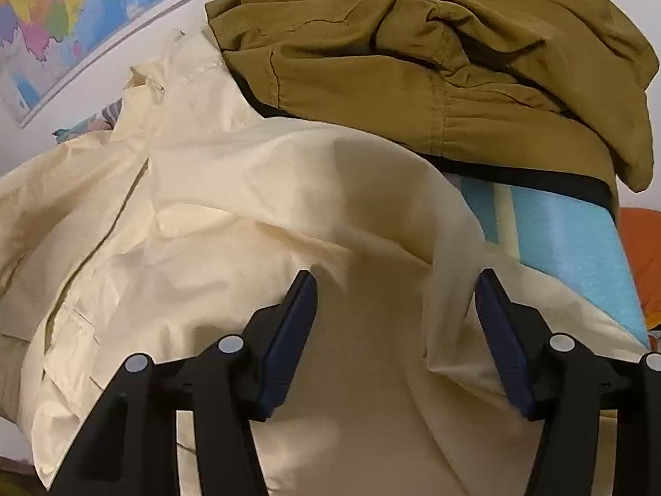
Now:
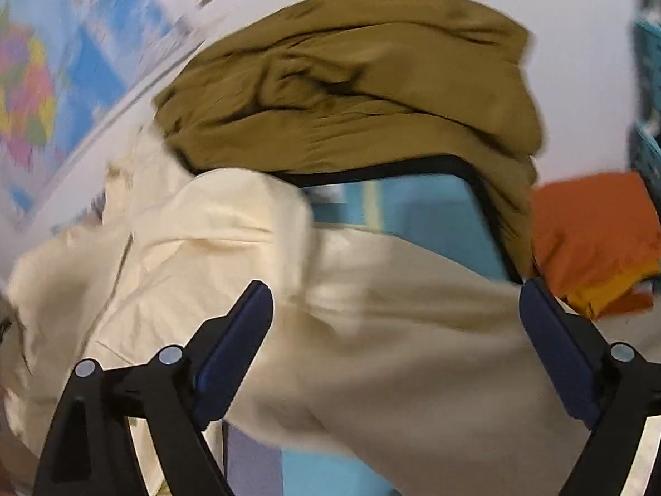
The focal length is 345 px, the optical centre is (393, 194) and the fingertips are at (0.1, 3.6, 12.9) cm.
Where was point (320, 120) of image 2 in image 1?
[456, 89]
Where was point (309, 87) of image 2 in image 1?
[455, 43]
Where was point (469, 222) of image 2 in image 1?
[620, 271]
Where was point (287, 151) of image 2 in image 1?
[405, 117]
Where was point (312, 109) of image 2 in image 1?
[451, 72]
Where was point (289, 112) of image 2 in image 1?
[416, 67]
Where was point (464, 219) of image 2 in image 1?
[615, 267]
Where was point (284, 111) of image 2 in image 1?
[409, 63]
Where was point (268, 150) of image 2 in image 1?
[377, 107]
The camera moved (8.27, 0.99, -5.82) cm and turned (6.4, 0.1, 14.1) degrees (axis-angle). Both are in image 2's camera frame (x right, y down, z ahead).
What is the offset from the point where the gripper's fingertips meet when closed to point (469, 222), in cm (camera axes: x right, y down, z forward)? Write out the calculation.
Same point in image 1: (620, 271)
Lens distortion: too large to triangulate
Depth by eye ≈ 19.2 cm
Right of the camera = (x − centre x) × depth / focal length = (469 − 393) × 19.2 / 345 = 4.2 cm
Down from the camera = (y − centre y) × depth / focal length = (222 − 194) × 19.2 / 345 = 1.6 cm
Offset = (right, down, depth) − fingertips = (4.2, 1.6, 19.2) − (0.1, 3.6, 12.9) = (4.1, -2.0, 6.3) cm
Would the fingertips close on that exact spot? no
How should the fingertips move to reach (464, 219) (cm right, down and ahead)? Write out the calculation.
Same point in image 1: (615, 267)
Lens distortion: too large to triangulate
Depth by eye ≈ 19.4 cm
Right of the camera = (x − centre x) × depth / focal length = (464 − 393) × 19.4 / 345 = 4.0 cm
Down from the camera = (y − centre y) × depth / focal length = (219 − 194) × 19.4 / 345 = 1.4 cm
Offset = (right, down, depth) − fingertips = (4.0, 1.4, 19.4) − (0.1, 3.6, 12.9) = (3.9, -2.2, 6.5) cm
Would the fingertips close on that exact spot? no
